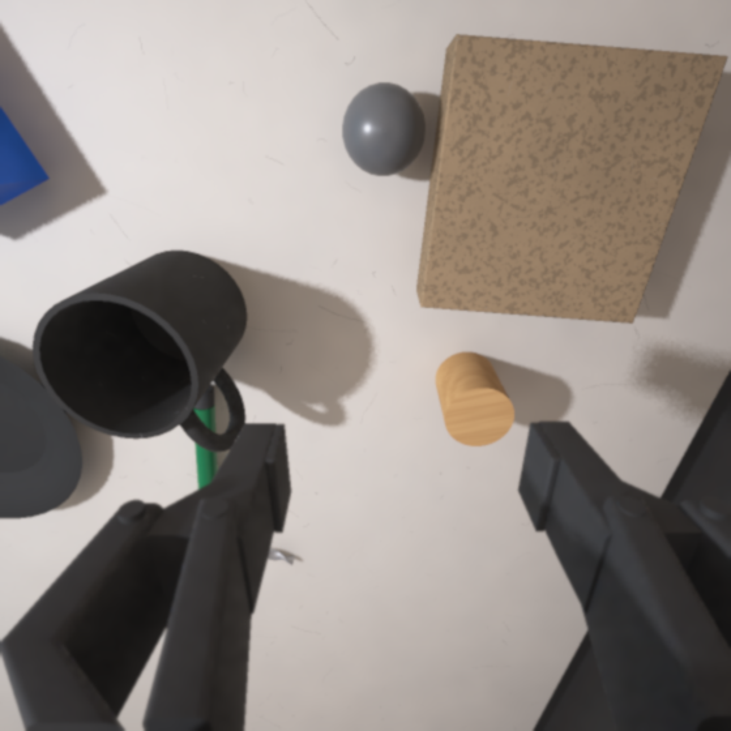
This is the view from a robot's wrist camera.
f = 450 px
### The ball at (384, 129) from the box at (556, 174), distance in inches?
3.2

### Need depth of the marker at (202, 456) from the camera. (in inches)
12.3

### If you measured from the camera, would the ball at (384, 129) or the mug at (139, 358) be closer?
ball

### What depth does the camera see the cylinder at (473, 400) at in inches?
9.8

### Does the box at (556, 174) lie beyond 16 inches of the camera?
No

